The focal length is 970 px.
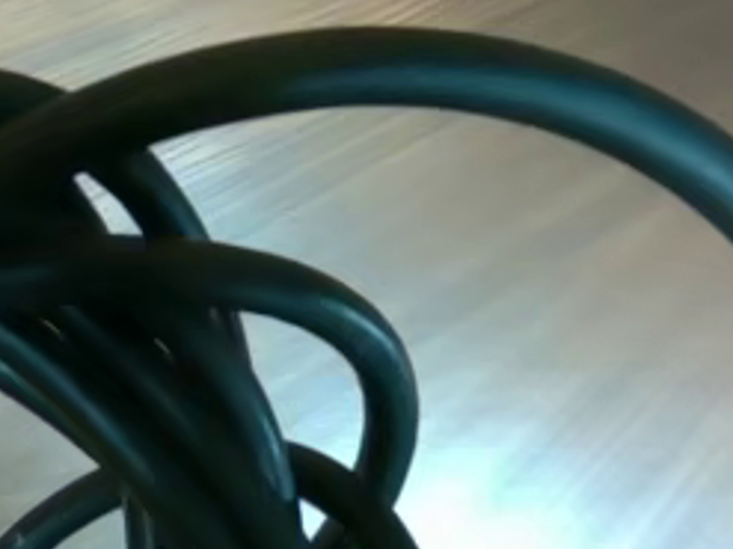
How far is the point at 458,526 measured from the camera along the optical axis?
1.174ft

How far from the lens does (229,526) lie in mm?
88

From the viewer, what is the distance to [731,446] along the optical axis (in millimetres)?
489

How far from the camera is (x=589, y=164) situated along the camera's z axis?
1.415ft

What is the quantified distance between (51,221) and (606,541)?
0.373m

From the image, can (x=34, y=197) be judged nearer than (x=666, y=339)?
Yes

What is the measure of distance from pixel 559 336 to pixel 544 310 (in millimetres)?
13

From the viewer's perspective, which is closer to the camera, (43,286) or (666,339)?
(43,286)

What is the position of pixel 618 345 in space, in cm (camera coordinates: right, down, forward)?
(10.2, 3.1, 43.5)

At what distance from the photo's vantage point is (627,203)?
0.448 m

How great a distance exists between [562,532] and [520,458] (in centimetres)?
3.8

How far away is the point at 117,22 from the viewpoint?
278mm

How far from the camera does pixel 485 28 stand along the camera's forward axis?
1.293 ft

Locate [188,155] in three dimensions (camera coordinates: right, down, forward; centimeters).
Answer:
(-5.4, -3.6, 29.1)

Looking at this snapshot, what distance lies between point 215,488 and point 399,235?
0.265 meters

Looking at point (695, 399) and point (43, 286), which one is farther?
point (695, 399)

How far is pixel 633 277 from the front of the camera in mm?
446

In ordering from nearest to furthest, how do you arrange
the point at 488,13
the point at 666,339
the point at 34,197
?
1. the point at 34,197
2. the point at 488,13
3. the point at 666,339

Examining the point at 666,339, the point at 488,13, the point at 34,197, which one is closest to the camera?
the point at 34,197

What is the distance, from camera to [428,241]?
1.183ft

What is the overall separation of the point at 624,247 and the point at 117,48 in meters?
0.252

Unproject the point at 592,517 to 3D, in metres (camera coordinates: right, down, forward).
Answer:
(0.088, 0.099, 0.412)

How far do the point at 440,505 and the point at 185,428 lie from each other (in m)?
0.275
